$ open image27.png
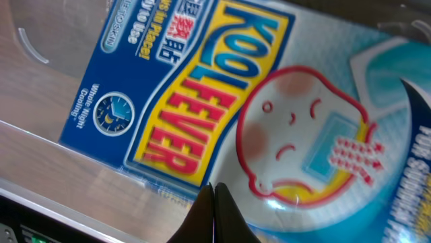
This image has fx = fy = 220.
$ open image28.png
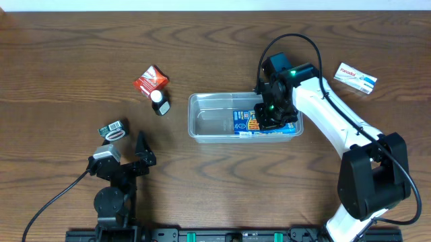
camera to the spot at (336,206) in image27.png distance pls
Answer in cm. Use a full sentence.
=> Seen from the camera, the spot at (336,206) in image27.png lies at a depth of 9.6 centimeters.
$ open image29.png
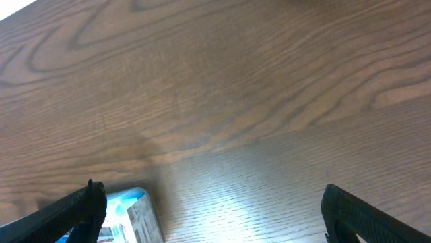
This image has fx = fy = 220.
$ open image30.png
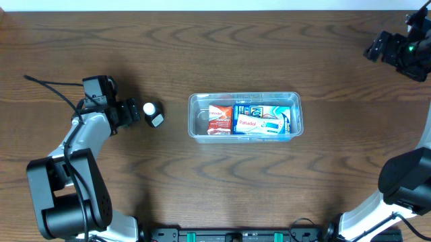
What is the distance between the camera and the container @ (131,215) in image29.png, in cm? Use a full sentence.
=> The z-distance from the camera to the container @ (131,215) in image29.png is 31.1 centimeters.
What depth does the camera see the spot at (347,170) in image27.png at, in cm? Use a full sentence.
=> The depth of the spot at (347,170) in image27.png is 9.7 centimeters.
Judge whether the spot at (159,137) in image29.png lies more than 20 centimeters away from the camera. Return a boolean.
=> True
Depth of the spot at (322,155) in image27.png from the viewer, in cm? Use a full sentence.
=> The camera sees the spot at (322,155) in image27.png at a depth of 9.8 centimeters.
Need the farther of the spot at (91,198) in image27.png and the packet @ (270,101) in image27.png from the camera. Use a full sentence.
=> Looking at the spot at (91,198) in image27.png and the packet @ (270,101) in image27.png, the one further back is the spot at (91,198) in image27.png.
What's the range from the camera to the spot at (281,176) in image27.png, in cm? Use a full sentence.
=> The spot at (281,176) in image27.png appears at a camera distance of 10.0 centimeters.
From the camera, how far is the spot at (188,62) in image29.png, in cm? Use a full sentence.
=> Measured from the camera, the spot at (188,62) in image29.png is 33.3 centimeters away.
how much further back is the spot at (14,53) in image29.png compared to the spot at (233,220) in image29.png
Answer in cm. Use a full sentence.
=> Depth-wise, the spot at (14,53) in image29.png exceeds the spot at (233,220) in image29.png by 8.6 centimeters.
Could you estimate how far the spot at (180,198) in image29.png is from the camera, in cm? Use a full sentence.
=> From the lens, the spot at (180,198) in image29.png is about 34.7 centimeters away.
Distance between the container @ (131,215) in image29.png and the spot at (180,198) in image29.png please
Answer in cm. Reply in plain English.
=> Straight-line distance, the container @ (131,215) in image29.png to the spot at (180,198) in image29.png: 7.6 centimeters.
